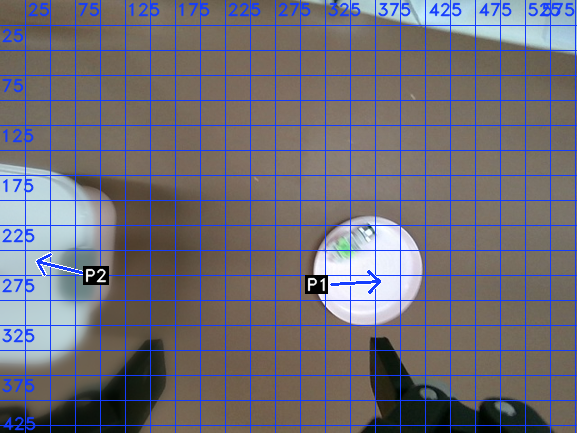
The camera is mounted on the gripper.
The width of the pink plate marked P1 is 186 mm.
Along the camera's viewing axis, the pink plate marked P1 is 604 mm out.
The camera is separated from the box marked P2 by 410 mm.
